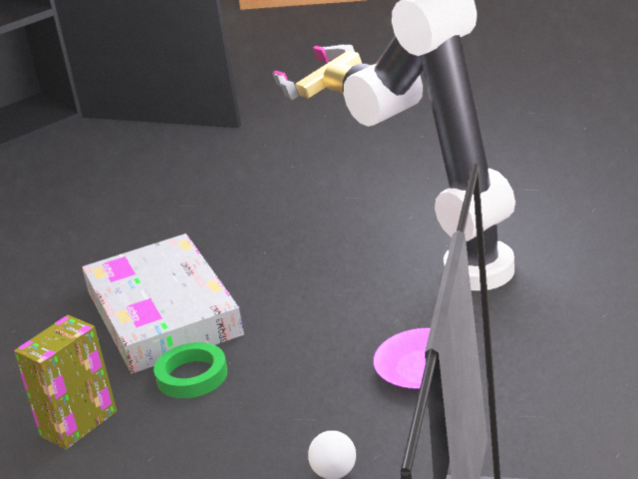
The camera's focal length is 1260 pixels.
Q: Depth to the ball located at (332, 455), please. Reply in plain English.
A: Roughly 1.67 m.
Q: Out of the box located at (66, 381) and point (473, 368), which one is the farther away? Reply in plain English.
A: Looks like the box located at (66, 381).
Q: depth from camera for point (89, 60)
Reply in plain English.
A: 2.75 m.
Q: What is the depth value of point (55, 405)? Reply in plain English.
A: Its depth is about 1.80 m.
Q: For point (190, 215) and point (341, 388), which is farther from the camera? Reply in plain English.
A: Point (190, 215), by depth.
Q: How far away from the viewer does point (497, 267) sit? Reply in plain English.
A: Somewhere near 2.04 m.
Q: Tell me if point (91, 250) is nearer to the camera than 1 m.
A: no
